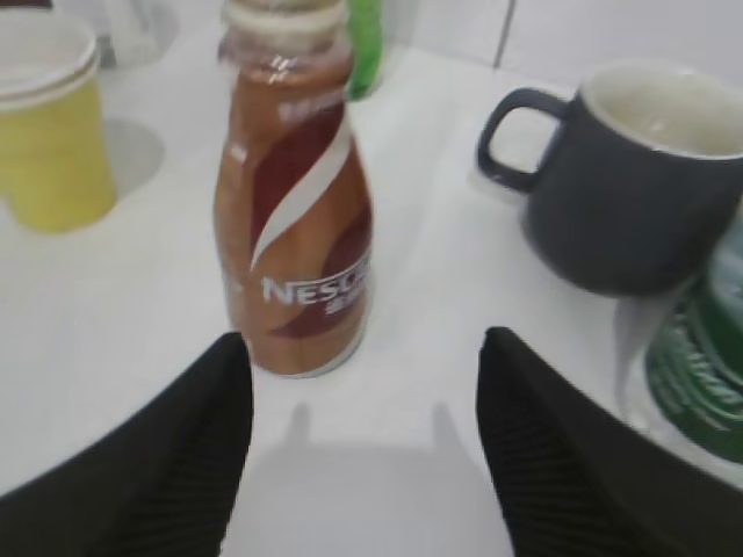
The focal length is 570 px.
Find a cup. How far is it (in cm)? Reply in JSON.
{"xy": [635, 186], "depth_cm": 20.8}
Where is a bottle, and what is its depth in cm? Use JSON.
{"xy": [293, 205], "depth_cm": 14.6}
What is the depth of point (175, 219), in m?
0.265
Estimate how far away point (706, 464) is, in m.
0.072
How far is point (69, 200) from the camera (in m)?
0.252
